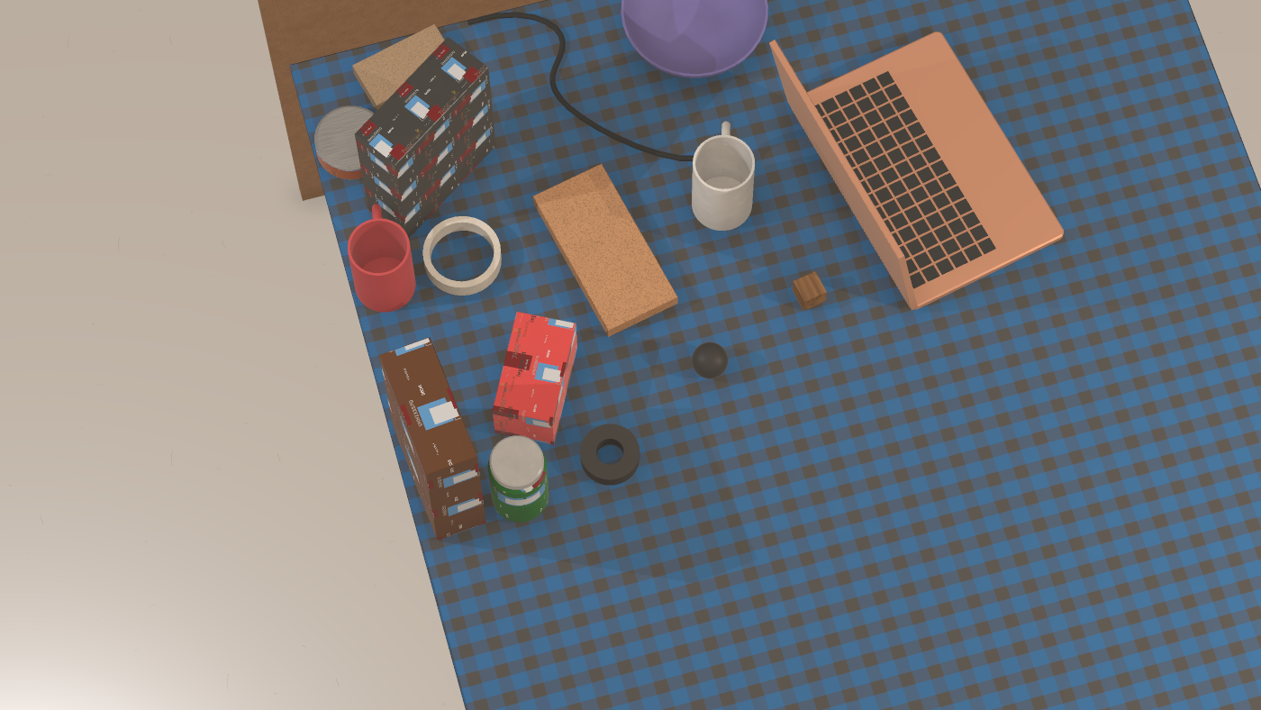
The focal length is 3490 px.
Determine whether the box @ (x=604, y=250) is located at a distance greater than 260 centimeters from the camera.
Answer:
Yep.
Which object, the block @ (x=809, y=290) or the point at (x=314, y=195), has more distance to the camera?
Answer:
The point at (x=314, y=195).
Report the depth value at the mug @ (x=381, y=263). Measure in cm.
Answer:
Approx. 412 centimeters.
